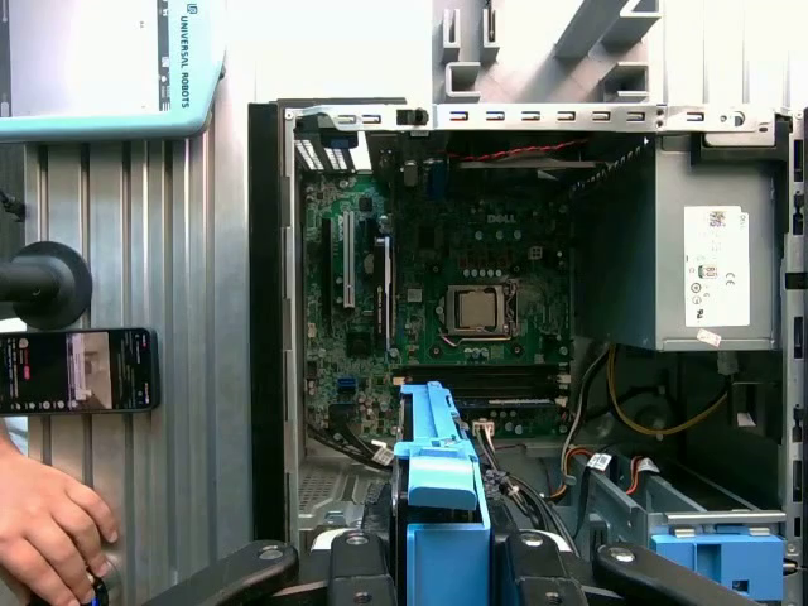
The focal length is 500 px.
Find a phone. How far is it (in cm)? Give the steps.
Pixel: (66, 371)
Endpoints: (77, 331), (80, 413)
Size in the image = sqrt((80 - 77)**2 + (413 - 331)**2) = 82 px
Real size ~ 7.7 cm
Depth = focal length * real size / size in the image = 500 * 7.7 / 82 = 47.0 cm
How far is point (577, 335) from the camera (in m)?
0.470
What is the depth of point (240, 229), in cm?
47.1
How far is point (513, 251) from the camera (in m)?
0.458
